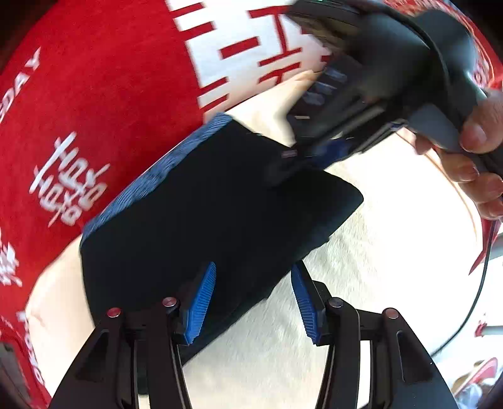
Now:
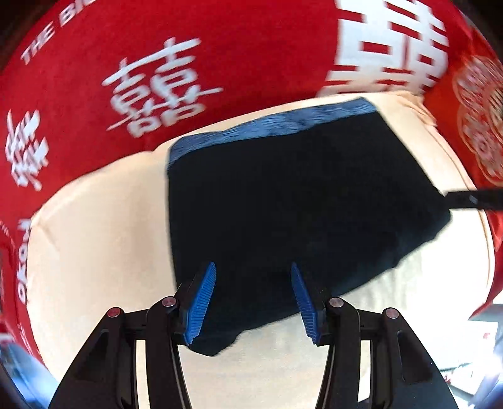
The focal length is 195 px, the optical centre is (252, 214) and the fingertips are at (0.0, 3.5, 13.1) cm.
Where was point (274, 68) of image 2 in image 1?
[143, 124]
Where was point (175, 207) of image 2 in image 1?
[97, 275]
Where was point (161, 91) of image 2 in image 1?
[70, 183]
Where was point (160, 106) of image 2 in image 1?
[74, 196]
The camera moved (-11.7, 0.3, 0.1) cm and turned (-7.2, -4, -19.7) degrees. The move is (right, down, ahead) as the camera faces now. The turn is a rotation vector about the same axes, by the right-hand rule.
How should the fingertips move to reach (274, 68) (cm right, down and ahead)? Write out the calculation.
Match in image 1: (143, 124)
Lens distortion: too large to triangulate
Estimated depth: about 21.8 cm
Right of the camera: about 3.1 cm
Down from the camera: about -20.6 cm
From the fingertips = (right, down, depth) - fingertips = (3.1, -20.6, 21.8) - (0.0, 3.5, 13.1) = (3.1, -24.1, 8.7) cm
Between the fingers? no
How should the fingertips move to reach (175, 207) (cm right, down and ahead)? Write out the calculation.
Match in image 1: (97, 275)
Lens distortion: too large to triangulate
Estimated depth: about 18.2 cm
Right of the camera: about -7.6 cm
Down from the camera: about -0.7 cm
From the fingertips = (right, down, depth) - fingertips = (-7.6, -0.7, 18.2) - (0.0, 3.5, 13.1) = (-7.6, -4.2, 5.1) cm
Between the fingers? no
